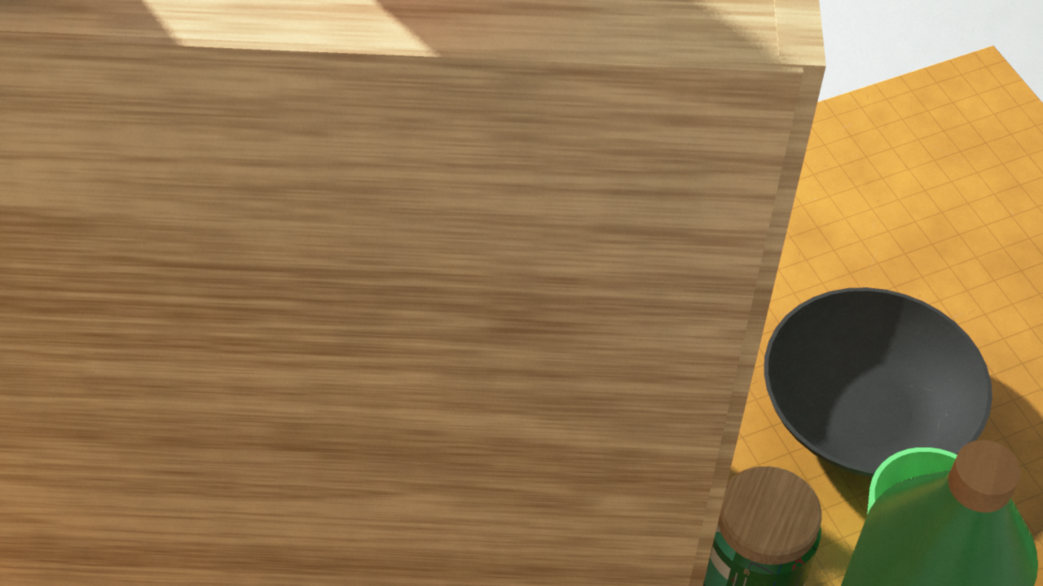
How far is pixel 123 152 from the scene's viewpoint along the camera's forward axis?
26.72 inches

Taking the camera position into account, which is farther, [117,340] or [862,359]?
[862,359]

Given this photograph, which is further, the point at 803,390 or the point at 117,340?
the point at 803,390

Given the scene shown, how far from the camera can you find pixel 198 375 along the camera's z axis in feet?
2.63

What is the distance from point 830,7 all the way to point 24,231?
68.87 inches

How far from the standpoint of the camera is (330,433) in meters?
0.84

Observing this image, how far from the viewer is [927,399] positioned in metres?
1.19

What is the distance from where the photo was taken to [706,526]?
35.65 inches

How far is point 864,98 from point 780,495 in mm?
469

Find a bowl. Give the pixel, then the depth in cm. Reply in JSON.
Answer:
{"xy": [875, 378], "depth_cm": 120.1}

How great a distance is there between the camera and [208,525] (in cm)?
91.5

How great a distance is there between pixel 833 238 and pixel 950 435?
0.637ft

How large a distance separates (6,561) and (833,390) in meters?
0.56

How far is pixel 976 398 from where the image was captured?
1.16 meters

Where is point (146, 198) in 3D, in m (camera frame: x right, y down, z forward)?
(-0.154, -0.039, 0.701)

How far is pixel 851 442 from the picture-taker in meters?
1.17

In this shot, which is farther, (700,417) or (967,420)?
(967,420)

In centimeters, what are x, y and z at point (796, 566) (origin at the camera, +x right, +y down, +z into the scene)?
(16.2, 16.1, 100.5)
